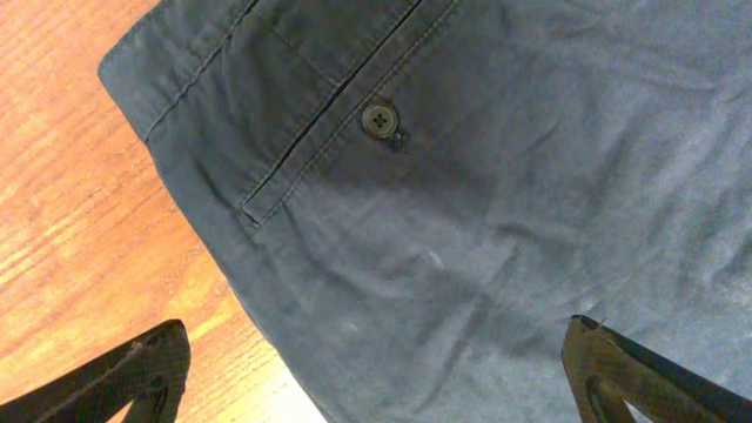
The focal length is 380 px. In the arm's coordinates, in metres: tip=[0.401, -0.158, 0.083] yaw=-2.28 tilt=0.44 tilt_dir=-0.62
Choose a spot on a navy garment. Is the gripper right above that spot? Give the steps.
Navy garment: pixel (416, 254)
Going straight down, the gripper lands at: (380, 291)
Error right in the image ≈ 0.016 m
Error up in the image ≈ 0.016 m
Image right, in the arm's axes = (cos(yaw), sin(yaw)) = (cos(-2.28), sin(-2.28)) = (-0.651, -0.759)
Image up, in the arm's axes = (-sin(yaw), cos(yaw)) = (0.759, -0.651)
Move = error right × image right + error up × image up = 0.016 × (-0.651, -0.759) + 0.016 × (0.759, -0.651) = (0.002, -0.023) m
Target = tip + move = (0.401, -0.158) + (0.002, -0.023) = (0.403, -0.181) m
Distance to move = √(0.002² + (-0.023)²) = 0.023 m
Lined up (within 0.02 m)? 0.023 ≥ 0.02, so no
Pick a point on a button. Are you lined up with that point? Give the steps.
Button: pixel (380, 115)
Going straight down, the gripper lands at: (380, 291)
Error right in the image ≈ 0.000 m
Error up in the image ≈ 0.077 m
Image right, in the arm's axes = (cos(yaw), sin(yaw)) = (cos(-2.28), sin(-2.28)) = (-0.651, -0.759)
Image up, in the arm's axes = (-sin(yaw), cos(yaw)) = (0.759, -0.651)
Move = error right × image right + error up × image up = 0.000 × (-0.651, -0.759) + 0.077 × (0.759, -0.651) = (0.058, -0.050) m
Target = tip + move = (0.401, -0.158) + (0.058, -0.050) = (0.459, -0.208) m
Distance to move = √(0.058² + (-0.050)²) = 0.077 m
Lined up (within 0.02 m)? 0.077 ≥ 0.02, so no
